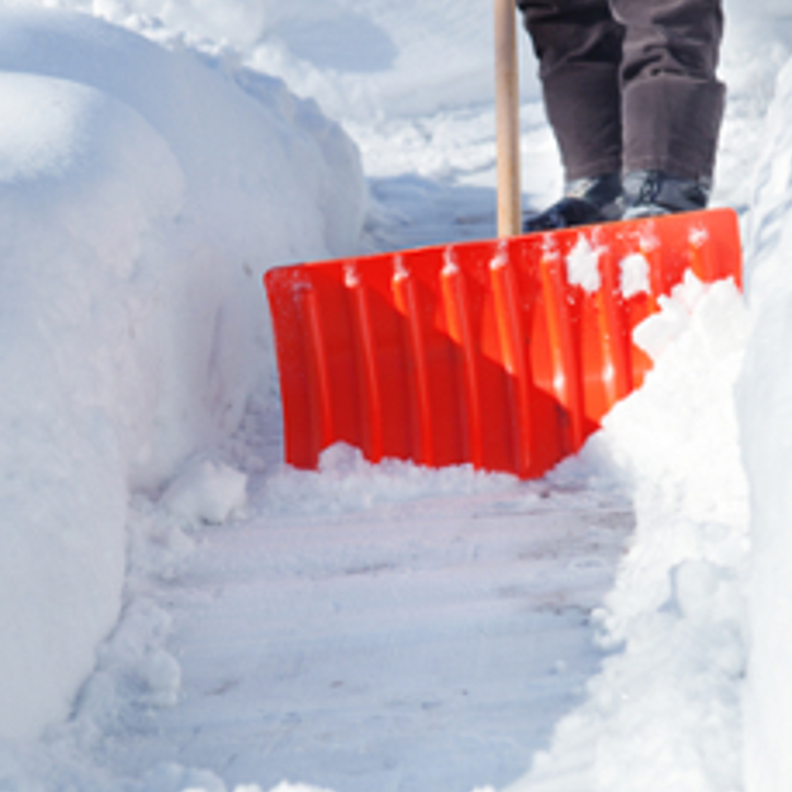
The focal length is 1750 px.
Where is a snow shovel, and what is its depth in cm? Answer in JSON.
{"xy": [479, 312], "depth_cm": 202.0}
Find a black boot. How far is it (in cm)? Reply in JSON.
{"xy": [582, 205], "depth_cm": 242.5}
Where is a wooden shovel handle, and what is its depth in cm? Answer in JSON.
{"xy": [506, 39], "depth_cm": 217.3}
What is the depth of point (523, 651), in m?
1.583
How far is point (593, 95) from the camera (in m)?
2.450
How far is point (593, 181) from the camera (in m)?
2.446
